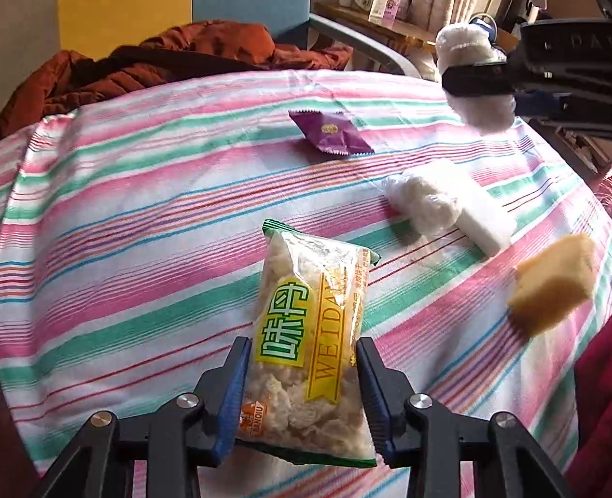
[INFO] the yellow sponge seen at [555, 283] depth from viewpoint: 142 millimetres.
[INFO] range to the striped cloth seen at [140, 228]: 167 millimetres.
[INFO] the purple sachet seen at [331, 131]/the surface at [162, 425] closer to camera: The surface at [162, 425].
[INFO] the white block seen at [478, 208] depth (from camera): 214 millimetres.
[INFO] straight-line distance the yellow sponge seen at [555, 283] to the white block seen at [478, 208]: 92 millimetres.
